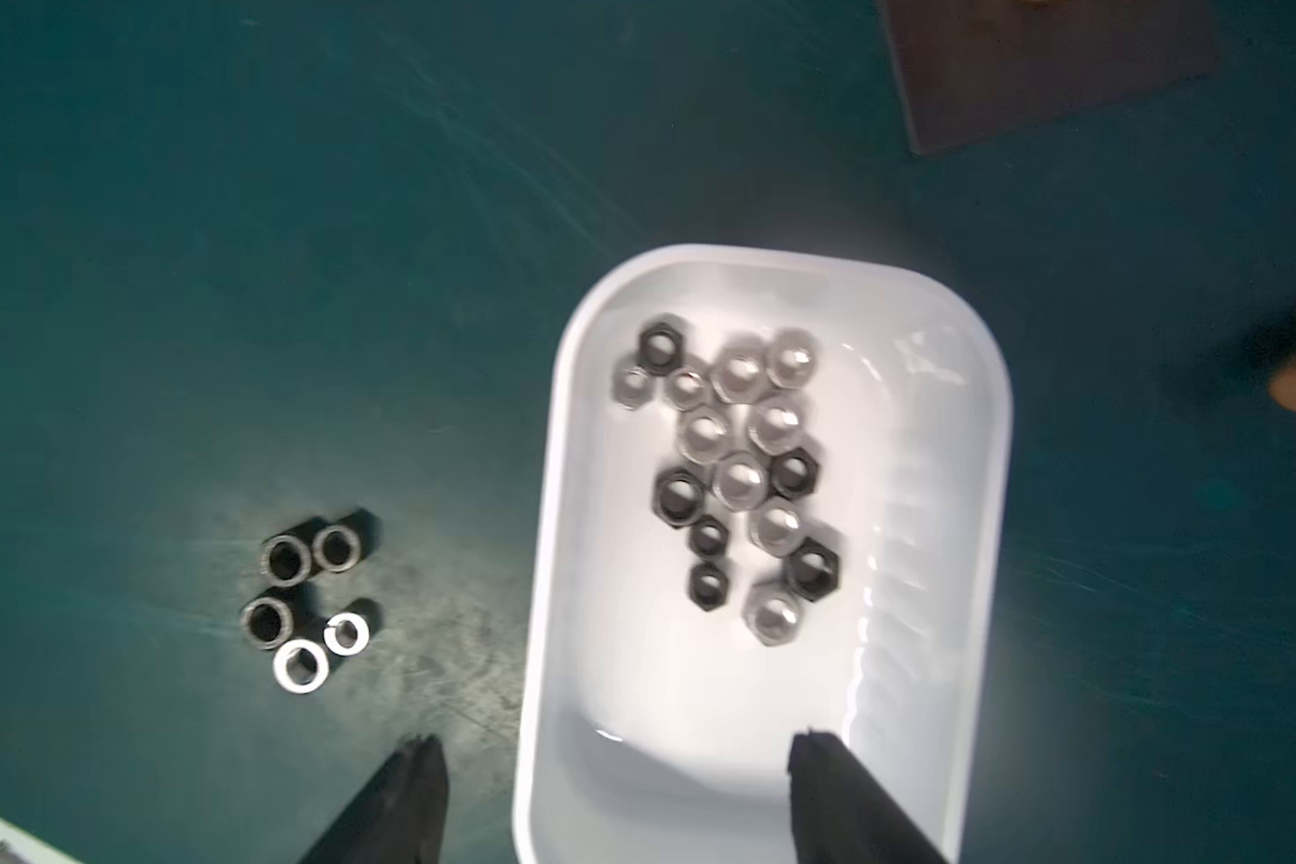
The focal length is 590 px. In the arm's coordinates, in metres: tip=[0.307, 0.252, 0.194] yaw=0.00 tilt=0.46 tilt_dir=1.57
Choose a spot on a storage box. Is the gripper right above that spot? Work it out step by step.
Storage box: pixel (672, 821)
Going straight down, the gripper lands at: (603, 574)
Gap right in the picture ~ 0.033 m
Gap up in the picture ~ -0.106 m
Picture right, in the arm's axes = (cos(yaw), sin(yaw)) = (cos(0.00), sin(0.00)) = (1.000, 0.000)
Picture up, in the arm's axes = (-sin(yaw), cos(yaw)) = (0.000, 1.000)
Move = gap right * picture right + gap up * picture up = 0.033 * (1.000, 0.000) + (-0.106) * (0.000, 1.000) = (0.033, -0.106) m
Target = tip + move = (0.307, 0.252) + (0.033, -0.106) = (0.340, 0.146) m
Distance to move = sqrt(0.033**2 + (-0.106)**2) = 0.111 m
Lined up (within 0.02 m)? 0.111 >= 0.02, so no
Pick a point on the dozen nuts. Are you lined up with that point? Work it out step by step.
Dozen nuts: pixel (742, 479)
Going straight down, the gripper lands at: (603, 574)
Gap right in the picture ~ 0.064 m
Gap up in the picture ~ 0.042 m
Picture right, in the arm's axes = (cos(yaw), sin(yaw)) = (cos(0.00), sin(0.00)) = (1.000, 0.000)
Picture up, in the arm's axes = (-sin(yaw), cos(yaw)) = (0.000, 1.000)
Move = gap right * picture right + gap up * picture up = 0.064 * (1.000, 0.000) + 0.042 * (0.000, 1.000) = (0.064, 0.042) m
Target = tip + move = (0.307, 0.252) + (0.064, 0.042) = (0.371, 0.294) m
Distance to move = sqrt(0.064**2 + 0.042**2) = 0.077 m
Lined up (within 0.02 m)? 0.077 >= 0.02, so no
